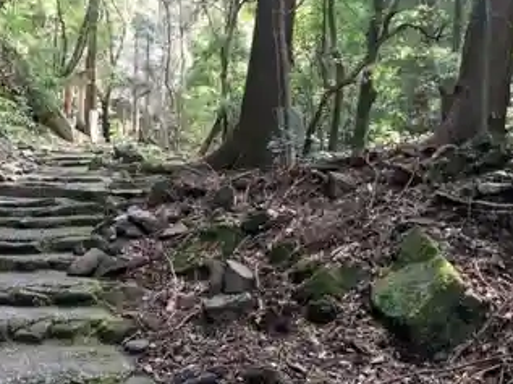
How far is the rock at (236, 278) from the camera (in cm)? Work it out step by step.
Edge pixels: (222, 278), (255, 278)
True size ≈ 20.7 cm
Size in pixels = 255 - 222 = 33 px
Focal length ≈ 670 px
Distance = focal length × true size / size in pixels = 670 × 20.7 / 33 = 420.3 cm
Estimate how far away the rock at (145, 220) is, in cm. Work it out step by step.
Edge pixels: (130, 208), (160, 231)
True size ≈ 31.6 cm
Size in pixels = √((160 - 130)² + (231 - 208)²) = 38 px
Distance = focal length × true size / size in pixels = 670 × 31.6 / 38 = 557.2 cm
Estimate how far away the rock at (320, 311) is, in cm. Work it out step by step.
Edge pixels: (305, 310), (339, 310)
True size ≈ 18.5 cm
Size in pixels = 339 - 305 = 34 px
Distance = focal length × true size / size in pixels = 670 × 18.5 / 34 = 364.6 cm
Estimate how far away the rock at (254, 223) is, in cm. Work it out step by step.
Edge pixels: (241, 229), (271, 215)
True size ≈ 23.8 cm
Size in pixels = √((271 - 241)² + (229 - 215)²) = 33 px
Distance = focal length × true size / size in pixels = 670 × 23.8 / 33 = 483.2 cm
